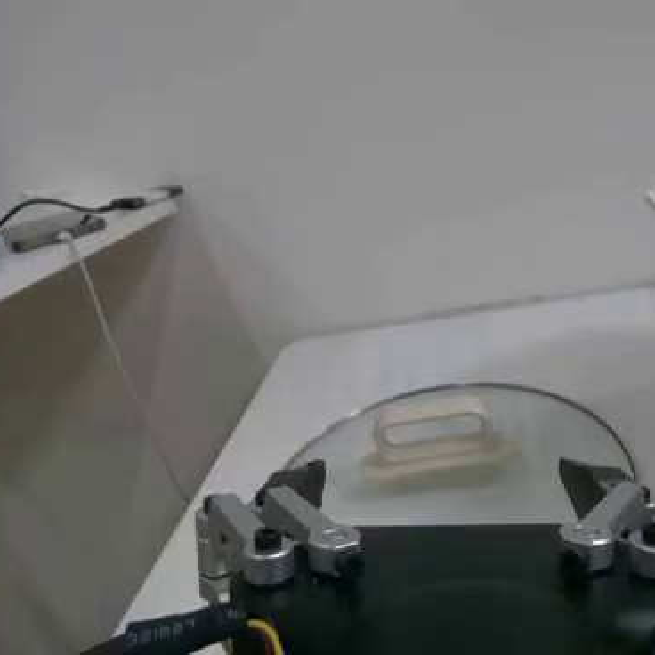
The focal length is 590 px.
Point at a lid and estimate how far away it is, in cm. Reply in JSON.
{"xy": [445, 456], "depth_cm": 42.9}
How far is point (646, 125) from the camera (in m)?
0.652
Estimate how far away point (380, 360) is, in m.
0.668
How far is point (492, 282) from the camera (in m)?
0.738
